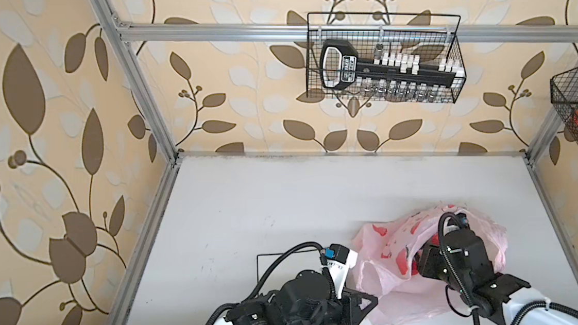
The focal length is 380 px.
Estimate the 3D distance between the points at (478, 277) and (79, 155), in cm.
86.4
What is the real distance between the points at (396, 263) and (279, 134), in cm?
58.9
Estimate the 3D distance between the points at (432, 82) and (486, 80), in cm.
27.7
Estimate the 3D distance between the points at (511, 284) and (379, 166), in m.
0.682
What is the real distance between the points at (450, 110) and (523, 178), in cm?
32.0
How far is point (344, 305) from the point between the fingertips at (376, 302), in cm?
10.6
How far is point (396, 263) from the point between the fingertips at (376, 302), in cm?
13.4
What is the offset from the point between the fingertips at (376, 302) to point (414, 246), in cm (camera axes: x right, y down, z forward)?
8.7, -9.7, 6.3
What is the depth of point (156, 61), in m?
1.026
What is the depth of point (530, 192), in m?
1.145
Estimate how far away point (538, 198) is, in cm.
112.4
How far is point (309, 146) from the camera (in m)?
1.249
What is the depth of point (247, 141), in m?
1.226
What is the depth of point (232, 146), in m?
1.251
